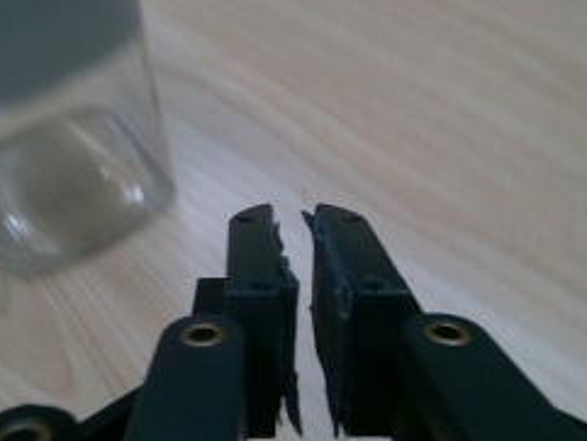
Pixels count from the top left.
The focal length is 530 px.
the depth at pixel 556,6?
~28 centimetres
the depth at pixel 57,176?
~19 centimetres
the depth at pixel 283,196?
~20 centimetres
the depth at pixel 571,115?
~23 centimetres
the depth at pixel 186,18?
~26 centimetres
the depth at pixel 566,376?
~16 centimetres
